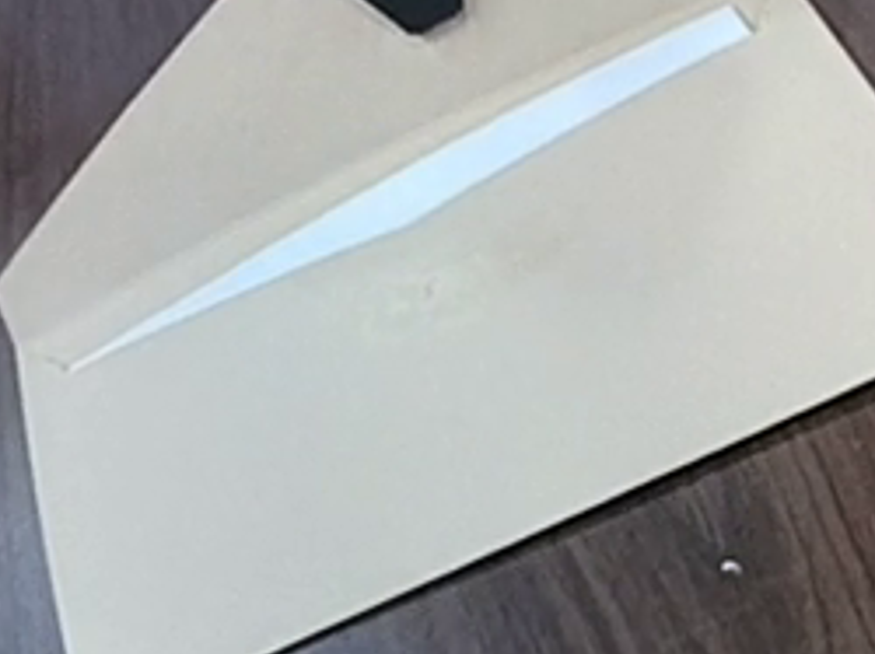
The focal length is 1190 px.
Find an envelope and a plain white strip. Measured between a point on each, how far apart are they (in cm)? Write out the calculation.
Envelope: at (379, 302), depth ≈ 26.6 cm
Plain white strip: at (418, 190), depth ≈ 27.6 cm
Difference across the image ≈ 3.0 cm
Depth difference = 27.6 - 26.6 = 1.0 cm
Straight-line distance = √(difference across the image² + depth difference²) = √(3.0² + 1.0²) = 3.2 cm
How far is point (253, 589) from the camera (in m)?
0.25
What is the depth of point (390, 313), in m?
0.27
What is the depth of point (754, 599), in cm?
22.5
